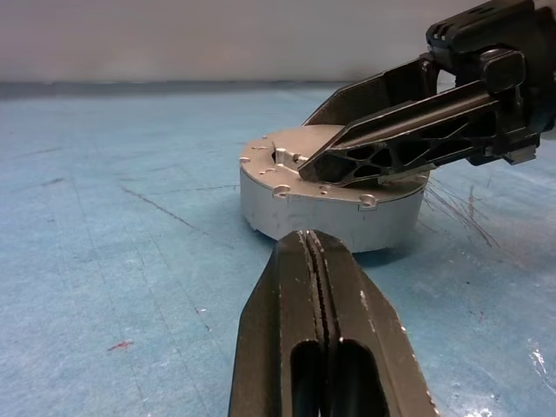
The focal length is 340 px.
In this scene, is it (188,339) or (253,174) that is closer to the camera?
(188,339)

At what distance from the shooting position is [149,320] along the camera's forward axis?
11.9cm

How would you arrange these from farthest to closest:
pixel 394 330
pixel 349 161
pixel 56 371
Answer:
pixel 349 161 → pixel 56 371 → pixel 394 330

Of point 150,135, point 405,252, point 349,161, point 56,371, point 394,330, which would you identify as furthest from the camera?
point 150,135

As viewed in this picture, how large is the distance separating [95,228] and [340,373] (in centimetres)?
15.0

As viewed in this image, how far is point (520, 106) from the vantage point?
0.428ft

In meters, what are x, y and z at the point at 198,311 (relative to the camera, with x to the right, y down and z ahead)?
(-0.029, 0.037, 0.125)

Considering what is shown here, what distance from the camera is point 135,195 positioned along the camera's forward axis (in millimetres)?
201

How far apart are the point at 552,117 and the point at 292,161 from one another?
11.0 centimetres

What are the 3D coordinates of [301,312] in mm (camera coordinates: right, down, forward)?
(4, 19, 64)

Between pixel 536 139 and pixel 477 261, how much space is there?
62mm

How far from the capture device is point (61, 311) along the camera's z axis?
0.119 meters

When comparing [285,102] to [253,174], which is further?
[285,102]

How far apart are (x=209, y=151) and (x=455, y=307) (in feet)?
0.693

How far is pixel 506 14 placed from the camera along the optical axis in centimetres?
12.5

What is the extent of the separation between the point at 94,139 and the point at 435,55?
0.879 feet

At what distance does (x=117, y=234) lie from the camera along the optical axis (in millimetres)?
164

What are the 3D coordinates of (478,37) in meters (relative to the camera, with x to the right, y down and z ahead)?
(0.076, -0.067, 0.128)

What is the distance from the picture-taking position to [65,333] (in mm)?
111

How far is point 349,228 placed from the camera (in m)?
0.140

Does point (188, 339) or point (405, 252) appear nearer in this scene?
point (188, 339)

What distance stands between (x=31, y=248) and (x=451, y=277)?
0.189 metres

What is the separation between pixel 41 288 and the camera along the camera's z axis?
128 mm
